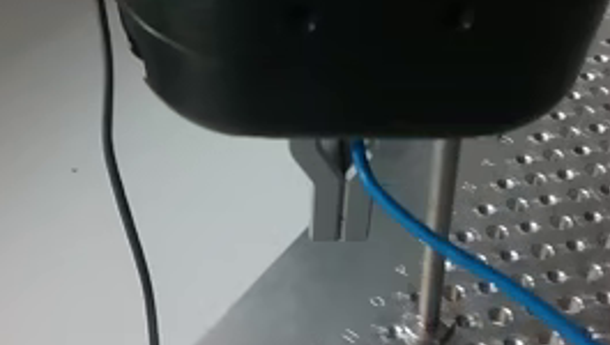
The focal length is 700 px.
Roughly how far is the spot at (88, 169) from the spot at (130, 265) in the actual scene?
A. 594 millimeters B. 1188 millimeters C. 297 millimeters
C
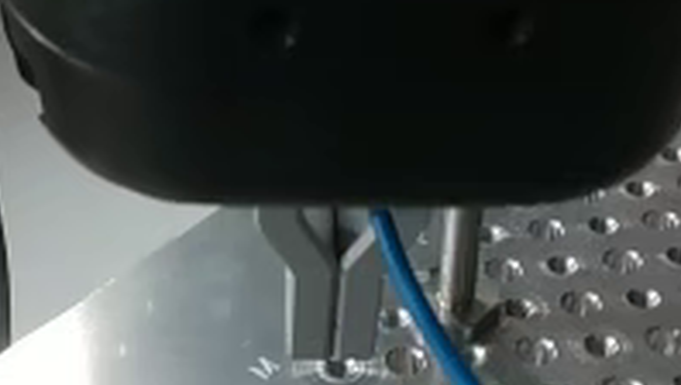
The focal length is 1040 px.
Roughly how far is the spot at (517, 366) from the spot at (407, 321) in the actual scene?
27 millimeters
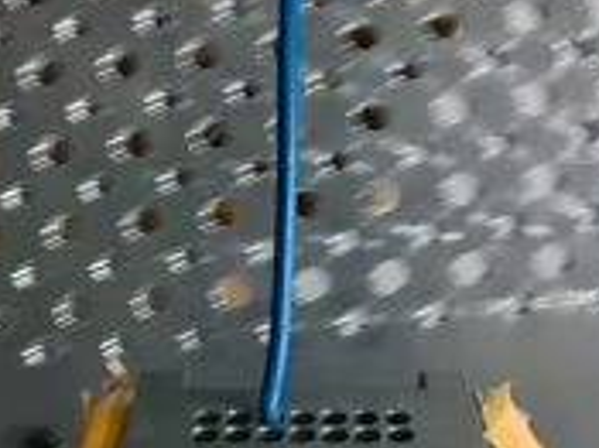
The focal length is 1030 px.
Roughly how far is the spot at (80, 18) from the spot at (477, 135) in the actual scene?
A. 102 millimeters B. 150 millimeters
A
